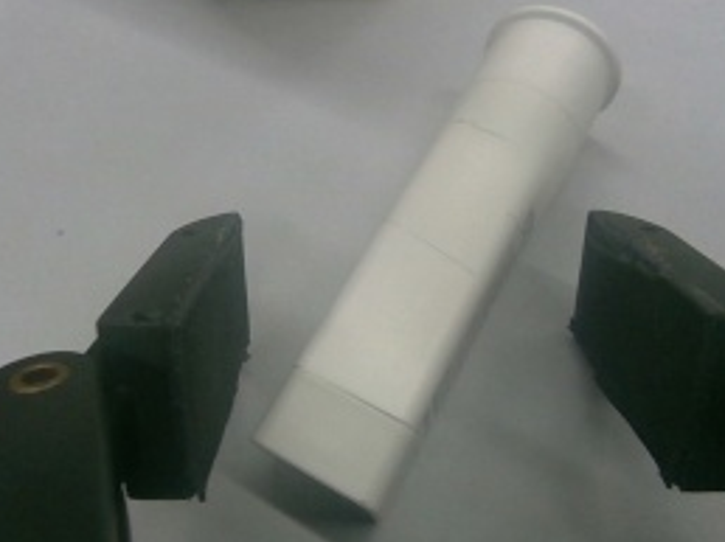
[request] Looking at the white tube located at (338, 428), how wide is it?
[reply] 1.9 cm
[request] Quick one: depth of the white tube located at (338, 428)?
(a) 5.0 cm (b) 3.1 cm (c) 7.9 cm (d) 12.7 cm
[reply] (c)
